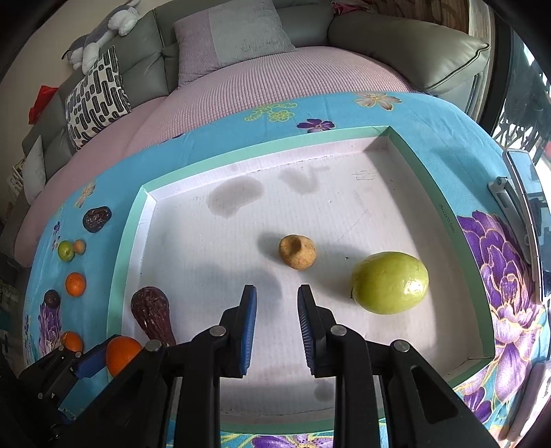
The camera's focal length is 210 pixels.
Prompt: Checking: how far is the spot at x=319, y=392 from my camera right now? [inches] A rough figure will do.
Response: 4 in

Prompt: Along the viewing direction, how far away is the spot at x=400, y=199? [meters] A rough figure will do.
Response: 0.16 m

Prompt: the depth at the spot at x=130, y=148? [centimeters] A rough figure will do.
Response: 40 cm

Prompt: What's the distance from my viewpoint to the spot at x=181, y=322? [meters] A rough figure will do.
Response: 0.15 m

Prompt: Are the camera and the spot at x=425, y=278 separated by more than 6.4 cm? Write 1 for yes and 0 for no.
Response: 1

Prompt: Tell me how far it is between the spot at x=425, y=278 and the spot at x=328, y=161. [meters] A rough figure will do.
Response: 0.15 m

